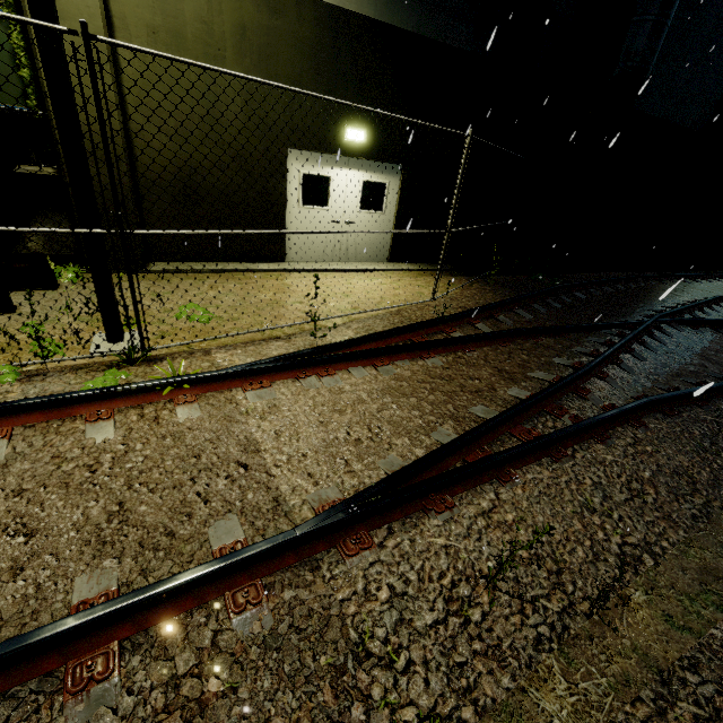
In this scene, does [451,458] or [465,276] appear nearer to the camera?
[451,458]

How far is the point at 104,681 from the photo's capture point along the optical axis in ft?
5.50

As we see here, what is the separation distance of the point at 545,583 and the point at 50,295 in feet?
24.9

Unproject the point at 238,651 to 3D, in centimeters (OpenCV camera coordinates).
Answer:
(-63, 150, 187)

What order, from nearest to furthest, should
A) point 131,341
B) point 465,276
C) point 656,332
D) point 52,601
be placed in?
point 52,601 → point 131,341 → point 656,332 → point 465,276

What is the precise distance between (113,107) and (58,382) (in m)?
5.07

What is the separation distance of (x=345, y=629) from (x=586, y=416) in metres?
3.60

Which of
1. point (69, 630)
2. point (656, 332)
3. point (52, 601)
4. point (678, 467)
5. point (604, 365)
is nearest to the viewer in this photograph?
point (69, 630)

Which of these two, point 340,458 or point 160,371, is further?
point 160,371

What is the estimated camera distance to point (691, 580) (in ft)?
9.03

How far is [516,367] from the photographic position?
5137 mm

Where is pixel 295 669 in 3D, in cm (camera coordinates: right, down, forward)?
(-34, 159, 186)

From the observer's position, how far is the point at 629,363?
571cm

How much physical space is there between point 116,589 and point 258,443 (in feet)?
4.61

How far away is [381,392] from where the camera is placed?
4191 mm

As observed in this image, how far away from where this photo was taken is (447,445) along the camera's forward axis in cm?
315

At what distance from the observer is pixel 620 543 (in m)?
2.86

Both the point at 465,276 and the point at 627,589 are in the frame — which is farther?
the point at 465,276

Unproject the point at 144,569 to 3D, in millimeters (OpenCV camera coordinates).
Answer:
(-1305, 1251, 2170)

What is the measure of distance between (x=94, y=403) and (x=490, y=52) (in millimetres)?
11103

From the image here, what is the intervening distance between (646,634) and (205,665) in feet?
8.92

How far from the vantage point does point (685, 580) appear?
274cm

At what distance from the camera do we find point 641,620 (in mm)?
2438
